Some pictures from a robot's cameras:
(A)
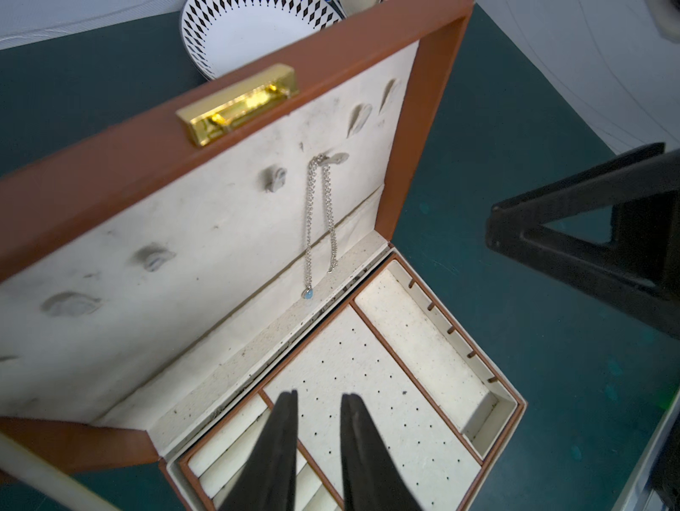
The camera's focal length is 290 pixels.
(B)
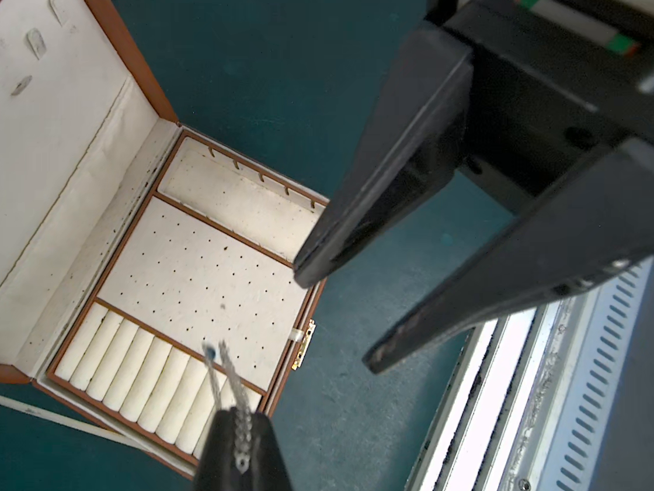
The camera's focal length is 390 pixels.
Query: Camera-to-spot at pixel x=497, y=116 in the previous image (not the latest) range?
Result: About 45.2 centimeters.
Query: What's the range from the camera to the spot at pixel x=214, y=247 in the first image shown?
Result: About 11.9 centimeters.
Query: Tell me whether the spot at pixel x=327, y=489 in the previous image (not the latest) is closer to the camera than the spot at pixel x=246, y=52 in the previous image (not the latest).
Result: Yes.
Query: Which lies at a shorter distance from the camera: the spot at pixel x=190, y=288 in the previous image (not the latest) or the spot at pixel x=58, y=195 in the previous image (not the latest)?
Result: The spot at pixel x=58, y=195 in the previous image (not the latest).
